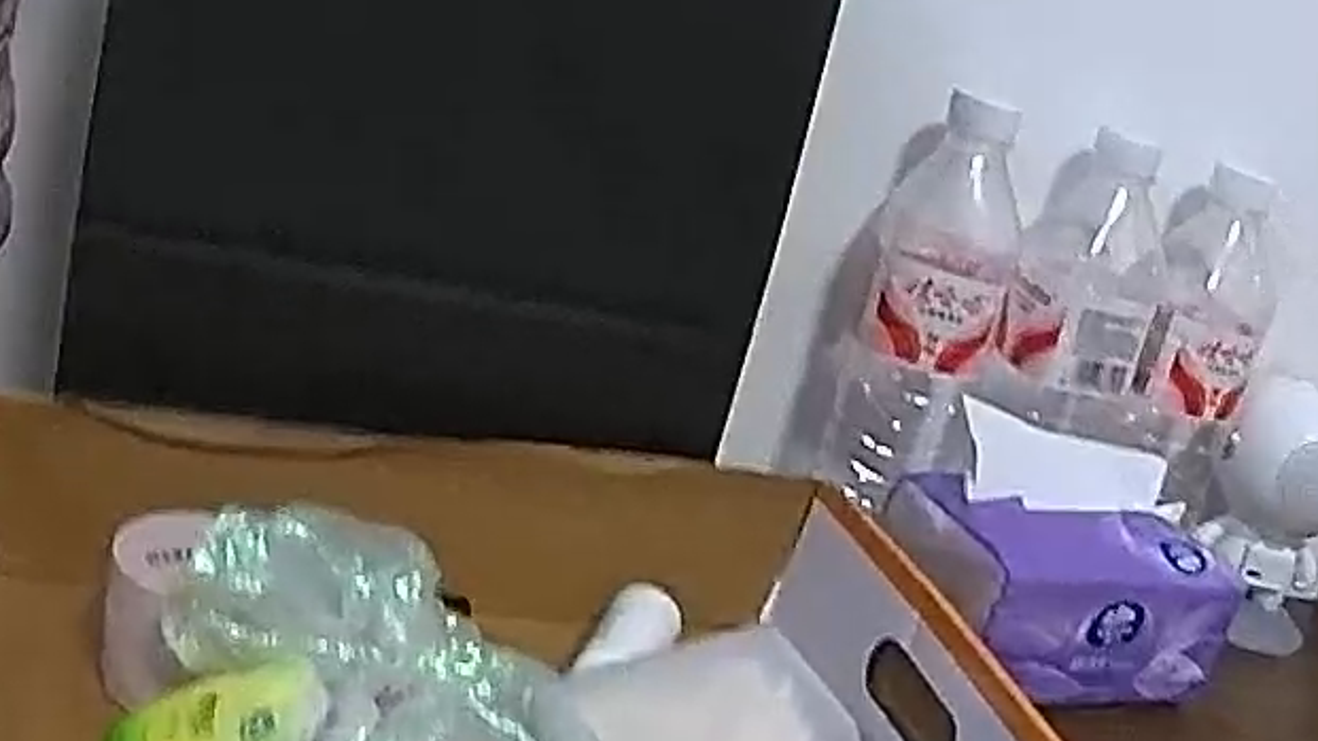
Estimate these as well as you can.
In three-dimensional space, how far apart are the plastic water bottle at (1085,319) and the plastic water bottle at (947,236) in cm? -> Roughly 8.2 centimetres.
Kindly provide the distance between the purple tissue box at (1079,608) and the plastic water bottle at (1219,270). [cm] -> Roughly 20.4 centimetres.
